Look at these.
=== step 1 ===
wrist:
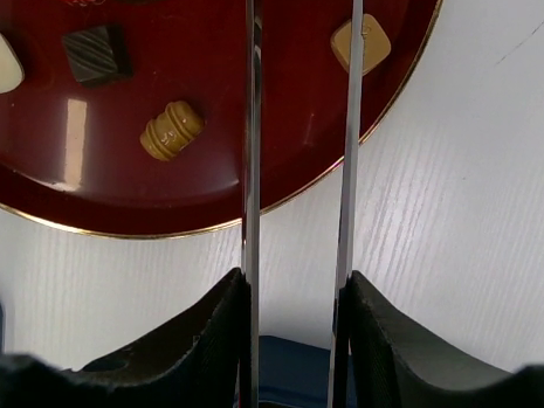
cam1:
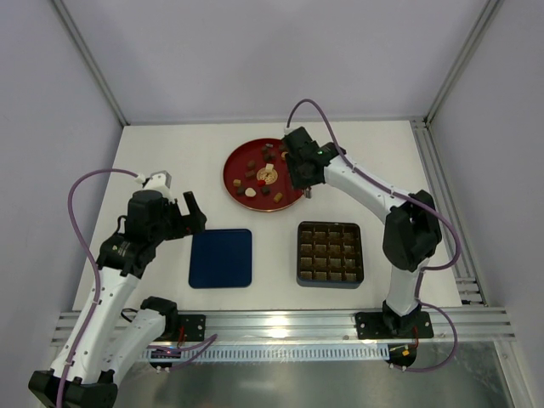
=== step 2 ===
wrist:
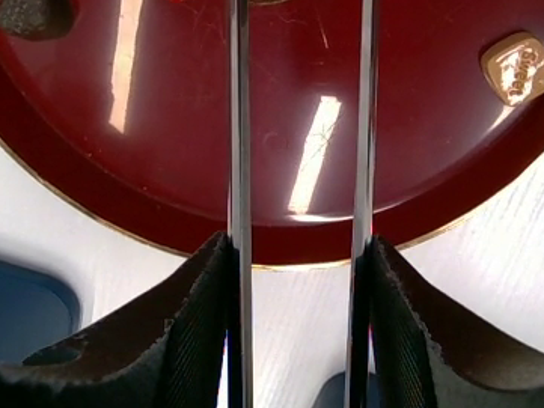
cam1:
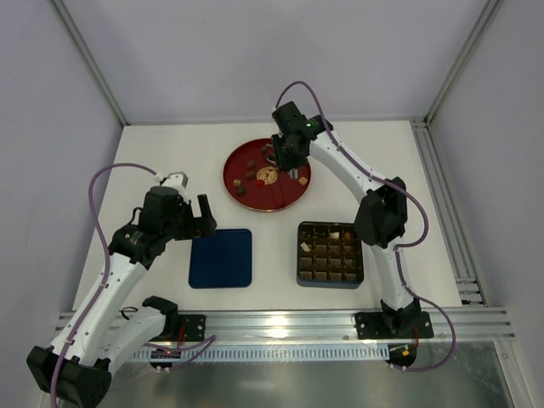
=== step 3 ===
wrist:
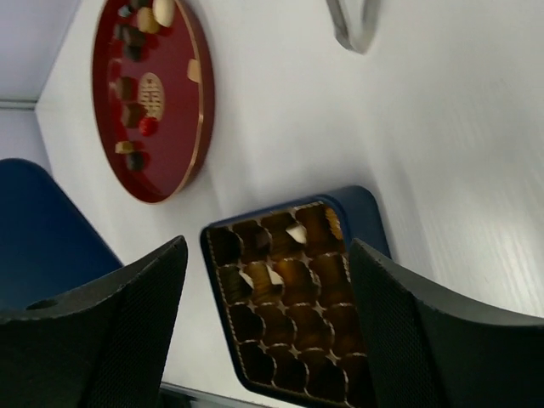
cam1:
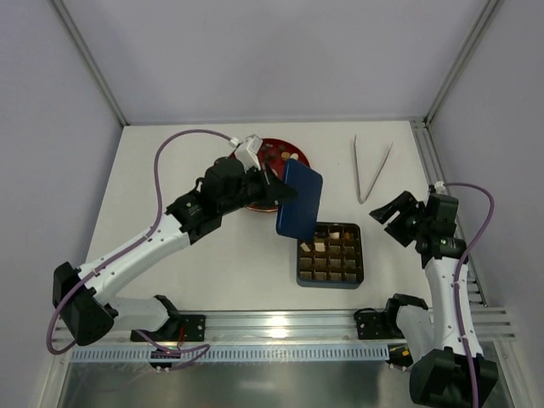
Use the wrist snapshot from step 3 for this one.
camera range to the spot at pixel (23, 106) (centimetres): 85.6
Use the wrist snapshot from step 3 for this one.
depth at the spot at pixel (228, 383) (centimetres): 47.8
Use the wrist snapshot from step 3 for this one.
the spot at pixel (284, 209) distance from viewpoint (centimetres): 27.6
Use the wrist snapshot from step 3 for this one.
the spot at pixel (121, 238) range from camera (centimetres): 63.3
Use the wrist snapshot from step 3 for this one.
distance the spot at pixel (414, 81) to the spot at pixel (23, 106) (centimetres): 98.5
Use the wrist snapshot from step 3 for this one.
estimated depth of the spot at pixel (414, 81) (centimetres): 24.3
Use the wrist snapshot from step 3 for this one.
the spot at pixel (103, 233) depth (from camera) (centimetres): 68.5
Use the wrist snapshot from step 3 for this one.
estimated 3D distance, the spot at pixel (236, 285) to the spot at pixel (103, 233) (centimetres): 43.9
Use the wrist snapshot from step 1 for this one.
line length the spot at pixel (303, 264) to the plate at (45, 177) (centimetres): 15.0
